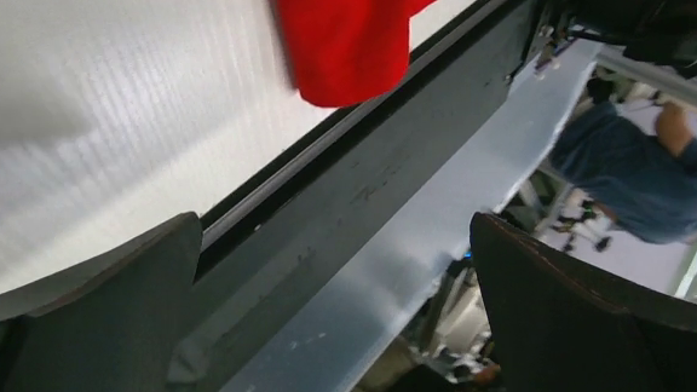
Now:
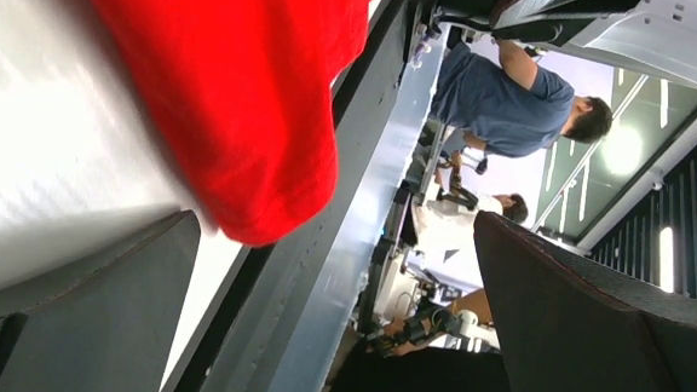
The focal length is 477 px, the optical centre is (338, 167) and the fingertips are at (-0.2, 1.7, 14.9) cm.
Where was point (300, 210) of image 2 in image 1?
[366, 83]
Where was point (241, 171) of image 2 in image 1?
[320, 16]
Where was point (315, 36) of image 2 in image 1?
out of view
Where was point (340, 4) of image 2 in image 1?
out of view
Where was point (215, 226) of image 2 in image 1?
[294, 85]
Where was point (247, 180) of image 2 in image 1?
[325, 29]
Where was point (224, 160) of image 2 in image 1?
out of view
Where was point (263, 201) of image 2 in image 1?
[336, 59]
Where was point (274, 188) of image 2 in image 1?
[347, 54]
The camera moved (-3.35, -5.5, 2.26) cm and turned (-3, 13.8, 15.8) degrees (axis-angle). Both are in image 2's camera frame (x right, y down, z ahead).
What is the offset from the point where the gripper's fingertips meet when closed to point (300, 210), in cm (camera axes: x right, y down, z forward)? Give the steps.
Same point in image 1: (366, 83)
Lens distortion: small
Without the rotation = (366, 83) rotated by (3, -13.8, -15.8) degrees = (223, 67)
Shift in y = 67 - 210 = -143 px
Pixels from centre = 67 - 167 = -100 px
Depth = (focal length × move down - pixels from centre × move ahead) / shift = (477 × (-5.5) - (-100) × 2.26) / (-143) = (-2623.5 - (-226)) / (-143) = -2397.5 / (-143) = 16.8 cm
Right of the camera = (x - centre x) × depth / focal length = (300 - 338) × 16.8 / 477 = -1.3 cm
Down from the camera = (y - centre y) × depth / focal length = (210 - 167) × 16.8 / 477 = 1.5 cm
From the fingertips = (right, down, depth) - fingertips = (-1.3, 1.5, 16.8) - (-0.2, 1.7, 14.9) = (-1.1, -0.2, 1.9) cm
Between the fingers? maybe
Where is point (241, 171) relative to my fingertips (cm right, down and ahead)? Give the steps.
Same point in image 1: (320, 16)
Lens distortion: small
Without the rotation = (320, 16) rotated by (3, -13.8, -15.8) degrees = (154, 8)
Shift in y = 8 - 171 = -163 px
Pixels from centre = 8 - 167 = -159 px
Depth = (focal length × move down - pixels from centre × move ahead) / shift = (477 × (-5.5) - (-159) × 2.26) / (-163) = (-2623.5 - (-359.34)) / (-163) = -2264.16 / (-163) = 13.9 cm
Right of the camera = (x - centre x) × depth / focal length = (241 - 338) × 13.9 / 477 = -2.8 cm
Down from the camera = (y - centre y) × depth / focal length = (171 - 167) × 13.9 / 477 = 0.1 cm
From the fingertips = (right, down, depth) - fingertips = (-2.8, 0.1, 13.9) - (-0.2, 1.7, 14.9) = (-2.6, -1.6, -1.0) cm
Between the fingers? no
